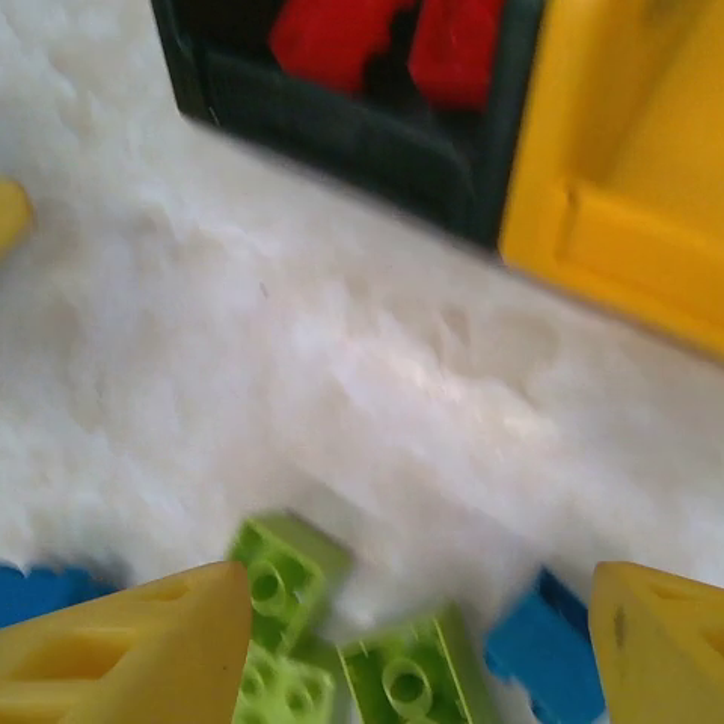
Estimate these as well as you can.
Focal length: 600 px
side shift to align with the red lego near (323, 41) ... 1.2 inches to the left
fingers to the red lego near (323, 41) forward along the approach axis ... 5.7 inches
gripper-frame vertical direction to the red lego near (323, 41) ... up
